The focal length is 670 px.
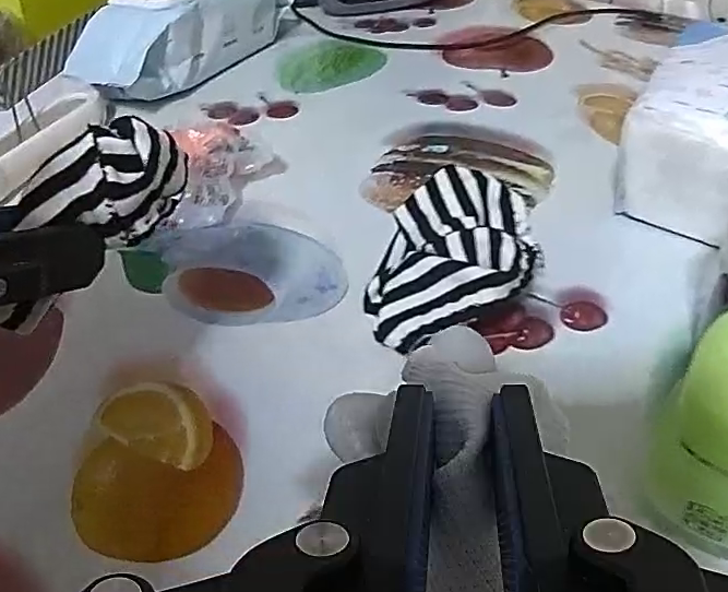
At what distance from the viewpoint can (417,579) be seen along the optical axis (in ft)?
0.248

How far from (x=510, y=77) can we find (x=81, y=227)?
336mm

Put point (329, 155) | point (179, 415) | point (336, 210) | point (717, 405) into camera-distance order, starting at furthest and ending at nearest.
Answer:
point (329, 155) > point (336, 210) > point (179, 415) > point (717, 405)

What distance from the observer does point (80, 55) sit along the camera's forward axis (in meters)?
0.429

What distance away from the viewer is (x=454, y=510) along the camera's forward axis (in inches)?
4.53

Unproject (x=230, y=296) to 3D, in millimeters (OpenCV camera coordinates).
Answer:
(-58, 1, 288)

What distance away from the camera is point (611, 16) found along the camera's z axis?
516 mm

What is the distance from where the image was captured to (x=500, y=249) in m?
0.241

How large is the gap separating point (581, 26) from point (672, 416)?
0.429m

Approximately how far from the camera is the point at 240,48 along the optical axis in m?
0.478

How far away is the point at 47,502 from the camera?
21.4 centimetres

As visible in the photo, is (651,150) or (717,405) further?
(651,150)

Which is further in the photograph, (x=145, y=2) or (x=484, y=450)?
(x=145, y=2)

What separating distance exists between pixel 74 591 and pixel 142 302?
5.42 inches

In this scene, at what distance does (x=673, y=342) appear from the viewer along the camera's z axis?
0.239 m

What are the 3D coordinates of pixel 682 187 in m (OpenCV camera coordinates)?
(0.138, -0.046, 0.267)

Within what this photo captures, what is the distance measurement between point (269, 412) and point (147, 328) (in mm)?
75

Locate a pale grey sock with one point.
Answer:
(461, 366)
